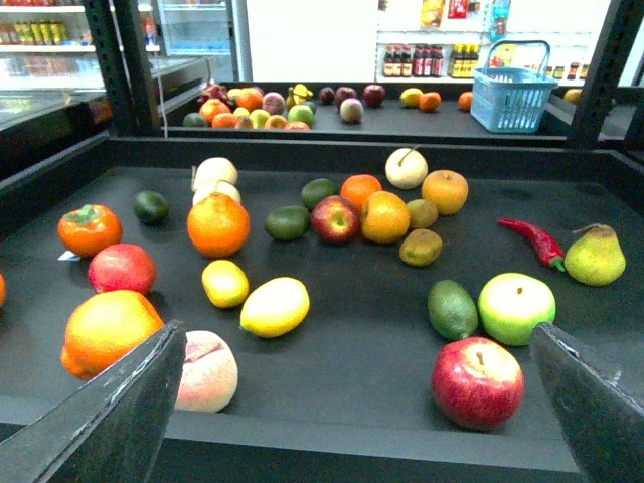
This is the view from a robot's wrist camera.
<question>From the fingertips, how far forward (along the gripper axis) is the red apple seen at [478, 381]?</question>
<answer>about 0.173 m</answer>
<question>How far must the fingertips go to be at the big orange seen at [106, 330]?</question>
<answer>about 0.373 m</answer>
<question>Identify whether the end effector should move up or down in the wrist image to point at the red apple seen at [478, 381].</question>
<answer>down</answer>
<question>In this picture, the red apple seen at [478, 381] is left of the gripper or right?</question>
<answer>right</answer>
<question>How should I move, left or right, to get my gripper in line with the lemon seen at [275, 307]?</question>
<answer>left</answer>
